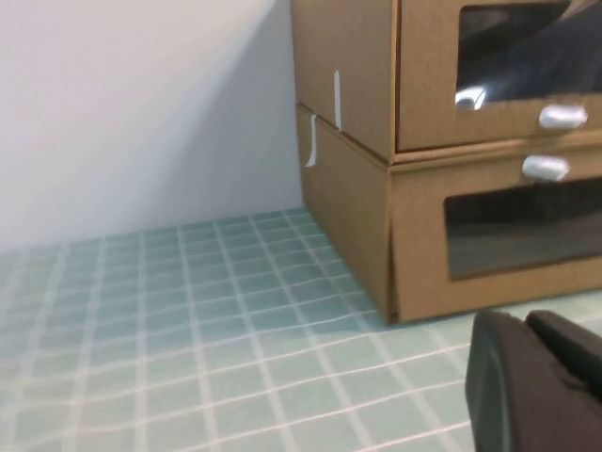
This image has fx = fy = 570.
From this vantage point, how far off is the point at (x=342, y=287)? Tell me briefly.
From the viewpoint of this photo, the point at (x=342, y=287) is 57.1 cm away.
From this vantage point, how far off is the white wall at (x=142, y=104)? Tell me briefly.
From the viewpoint of this photo, the white wall at (x=142, y=104) is 71.5 cm away.
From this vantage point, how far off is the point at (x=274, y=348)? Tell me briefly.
From the viewpoint of this photo, the point at (x=274, y=348) is 48.1 cm away.
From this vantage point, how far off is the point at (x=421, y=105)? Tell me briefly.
From the viewpoint of this photo, the point at (x=421, y=105) is 42.9 cm away.
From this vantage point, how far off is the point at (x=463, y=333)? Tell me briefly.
From the viewpoint of this photo, the point at (x=463, y=333) is 47.8 cm away.
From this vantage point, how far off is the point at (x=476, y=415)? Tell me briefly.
From the viewpoint of this photo, the point at (x=476, y=415) is 11.1 cm away.
